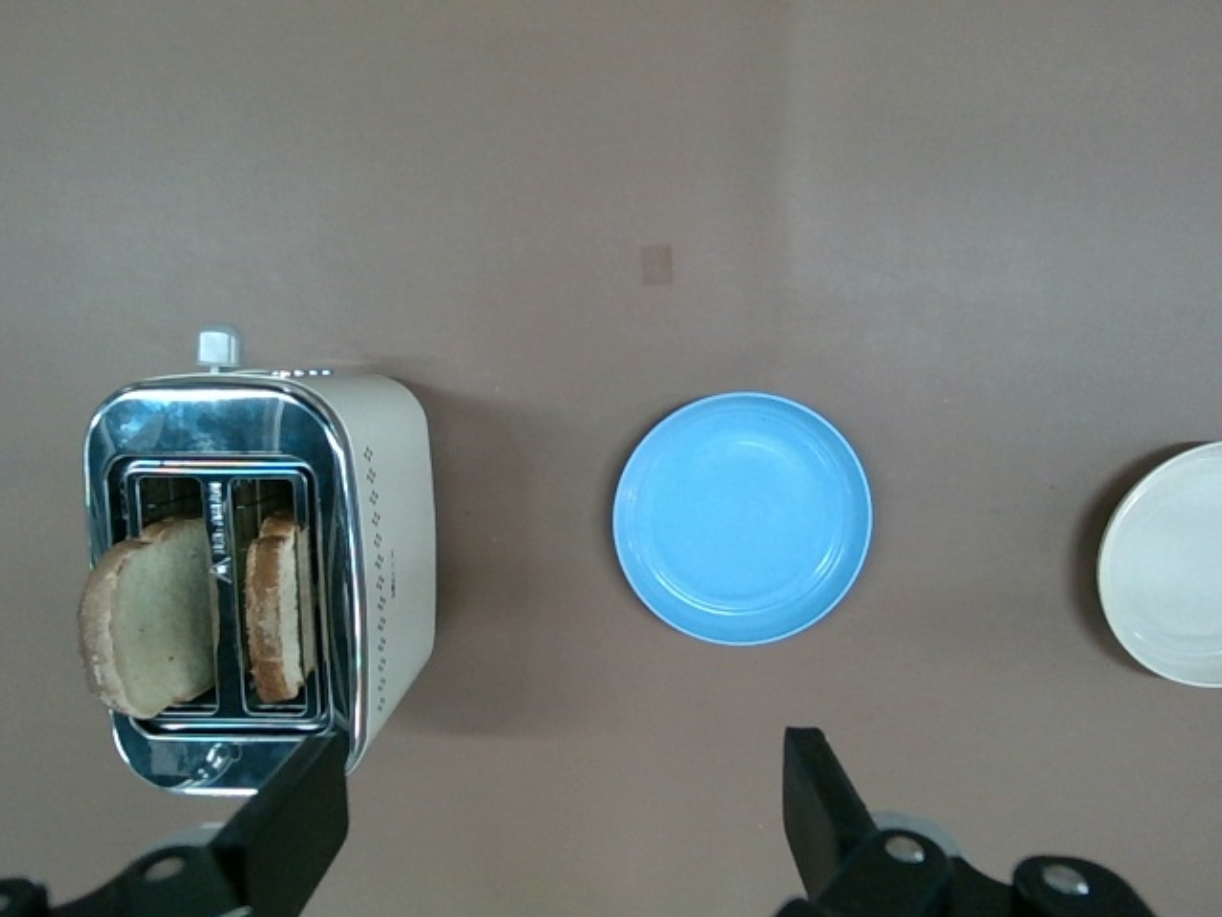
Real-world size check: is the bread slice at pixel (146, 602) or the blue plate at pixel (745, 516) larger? blue plate
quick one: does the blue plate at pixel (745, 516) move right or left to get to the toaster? left
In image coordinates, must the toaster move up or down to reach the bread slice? down
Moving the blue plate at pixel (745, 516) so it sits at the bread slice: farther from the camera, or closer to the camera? closer
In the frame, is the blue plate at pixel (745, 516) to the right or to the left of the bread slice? right
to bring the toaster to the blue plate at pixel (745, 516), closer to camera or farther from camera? farther
